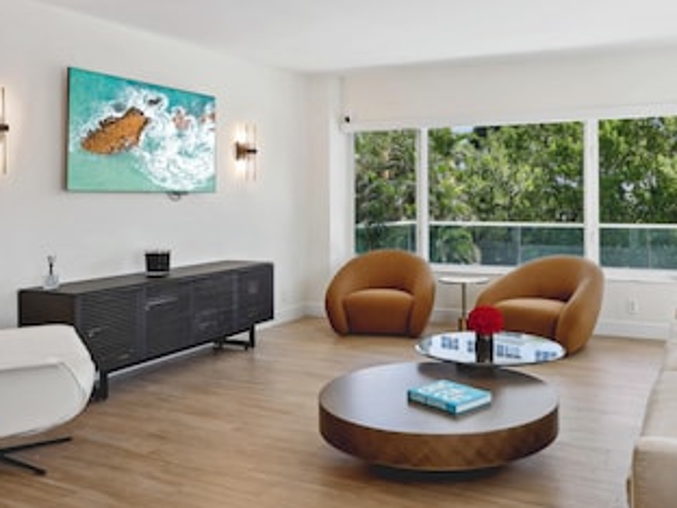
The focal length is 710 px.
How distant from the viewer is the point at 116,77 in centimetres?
506

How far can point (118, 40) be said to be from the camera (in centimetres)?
511

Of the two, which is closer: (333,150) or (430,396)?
(430,396)

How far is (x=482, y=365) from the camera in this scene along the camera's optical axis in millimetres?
3760

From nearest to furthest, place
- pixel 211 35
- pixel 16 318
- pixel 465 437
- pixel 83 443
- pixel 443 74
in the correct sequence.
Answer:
pixel 465 437
pixel 83 443
pixel 16 318
pixel 211 35
pixel 443 74

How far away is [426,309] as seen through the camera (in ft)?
20.2

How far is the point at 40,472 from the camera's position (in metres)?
3.43

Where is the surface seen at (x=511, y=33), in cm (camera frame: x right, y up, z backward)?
(130, 166, -514)

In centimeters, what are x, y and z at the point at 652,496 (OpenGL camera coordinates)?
(83, -64, -189)

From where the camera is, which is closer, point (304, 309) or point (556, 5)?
point (556, 5)

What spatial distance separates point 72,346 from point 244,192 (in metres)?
2.86

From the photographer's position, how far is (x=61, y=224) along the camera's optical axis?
15.8ft

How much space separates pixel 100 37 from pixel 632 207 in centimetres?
448

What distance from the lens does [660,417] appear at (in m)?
2.57

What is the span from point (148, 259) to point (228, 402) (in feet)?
4.45

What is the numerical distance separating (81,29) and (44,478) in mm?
2912

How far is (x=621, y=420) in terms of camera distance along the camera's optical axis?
3.87 m

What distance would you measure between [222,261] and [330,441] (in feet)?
10.2

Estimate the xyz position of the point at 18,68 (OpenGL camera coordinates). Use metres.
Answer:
(-1.94, 1.15, -4.47)

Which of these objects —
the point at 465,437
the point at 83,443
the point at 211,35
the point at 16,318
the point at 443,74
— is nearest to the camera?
the point at 465,437

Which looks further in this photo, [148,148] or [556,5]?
[148,148]

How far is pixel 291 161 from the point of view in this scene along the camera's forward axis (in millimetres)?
7117

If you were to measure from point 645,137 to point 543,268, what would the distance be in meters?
1.45
